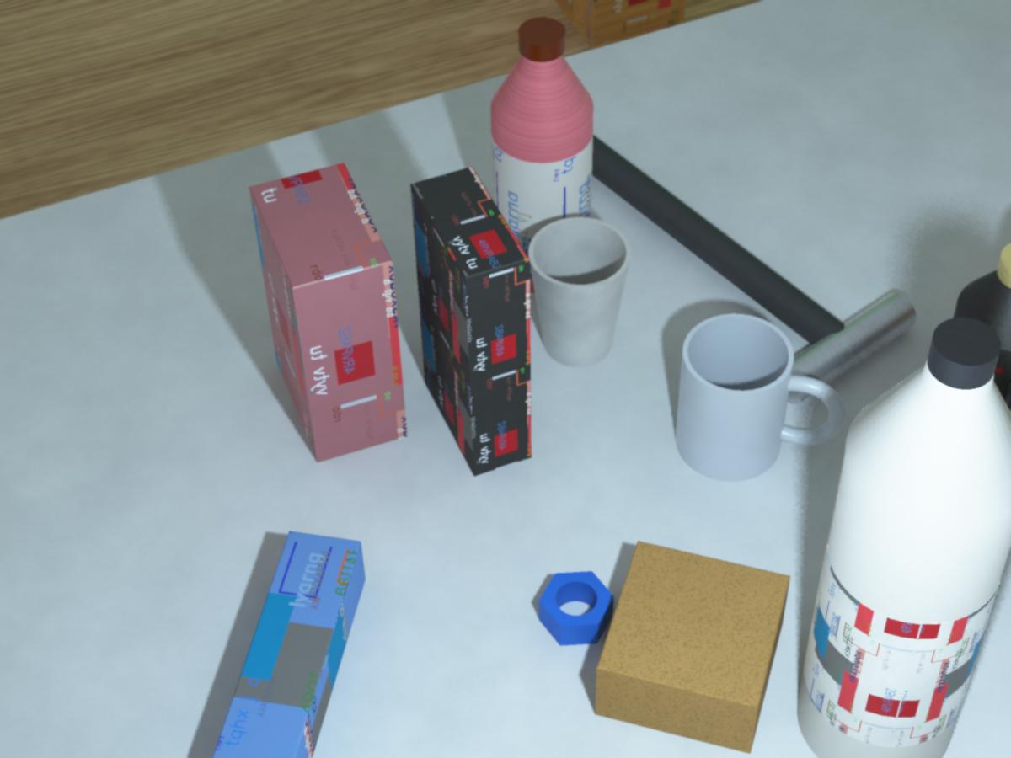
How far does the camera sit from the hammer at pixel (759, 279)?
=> around 125.3 centimetres
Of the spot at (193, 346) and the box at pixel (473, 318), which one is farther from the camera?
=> the spot at (193, 346)
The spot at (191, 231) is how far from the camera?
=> around 133.0 centimetres
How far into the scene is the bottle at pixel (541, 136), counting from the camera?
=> around 117.8 centimetres
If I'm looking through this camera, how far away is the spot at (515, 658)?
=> around 107.6 centimetres
